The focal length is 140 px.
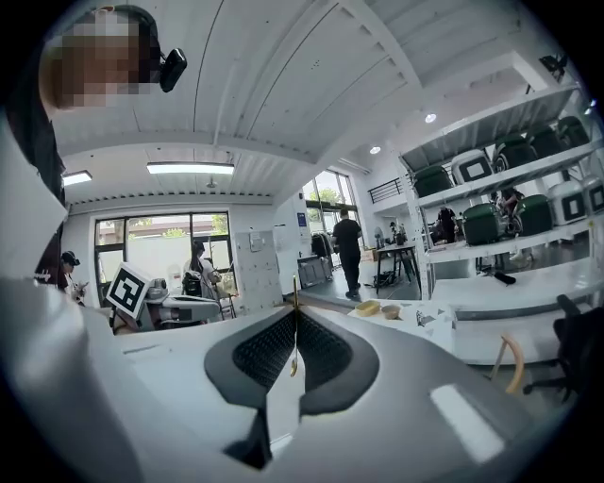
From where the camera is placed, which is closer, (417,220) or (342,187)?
(417,220)

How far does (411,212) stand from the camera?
0.90 metres

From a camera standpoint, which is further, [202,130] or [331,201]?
[331,201]

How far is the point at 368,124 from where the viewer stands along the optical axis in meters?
1.48

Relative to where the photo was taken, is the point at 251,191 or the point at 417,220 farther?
the point at 251,191

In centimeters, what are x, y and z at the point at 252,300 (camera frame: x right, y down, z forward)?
(-104.6, 132.6, 281.7)

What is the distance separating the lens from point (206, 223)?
313.0 cm

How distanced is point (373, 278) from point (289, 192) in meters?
2.77

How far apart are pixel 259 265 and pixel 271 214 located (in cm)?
154.2

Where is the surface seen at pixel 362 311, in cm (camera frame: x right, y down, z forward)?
(37.6, 45.1, 78.2)

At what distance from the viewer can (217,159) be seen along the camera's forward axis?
1.92 meters

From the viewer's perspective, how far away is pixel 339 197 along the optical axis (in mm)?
6036

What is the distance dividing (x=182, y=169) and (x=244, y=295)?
98.82 inches

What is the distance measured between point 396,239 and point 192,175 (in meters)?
3.89

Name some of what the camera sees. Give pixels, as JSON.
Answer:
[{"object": "spoon", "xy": [293, 368]}]

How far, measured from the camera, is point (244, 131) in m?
1.52

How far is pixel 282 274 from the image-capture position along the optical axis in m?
3.24

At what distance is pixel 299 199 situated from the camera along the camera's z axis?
4464 millimetres
